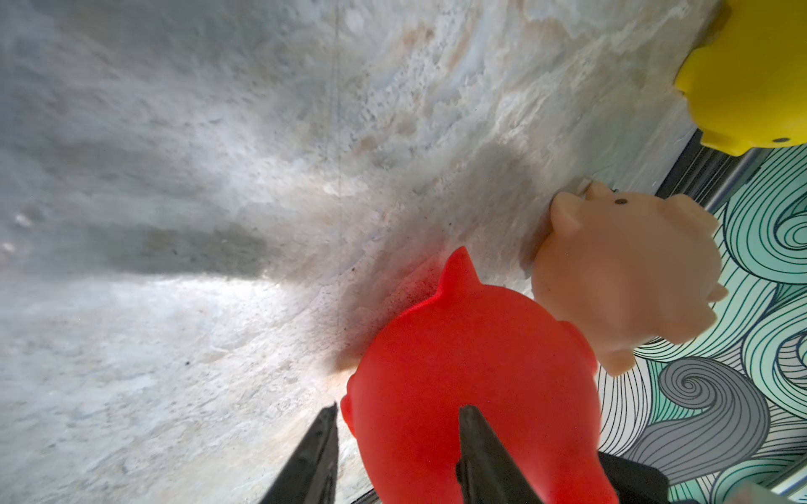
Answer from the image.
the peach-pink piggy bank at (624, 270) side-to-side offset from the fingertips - 6in right
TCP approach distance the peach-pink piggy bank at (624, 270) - 4in
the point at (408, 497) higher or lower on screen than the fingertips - lower
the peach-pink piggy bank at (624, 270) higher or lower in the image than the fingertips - higher
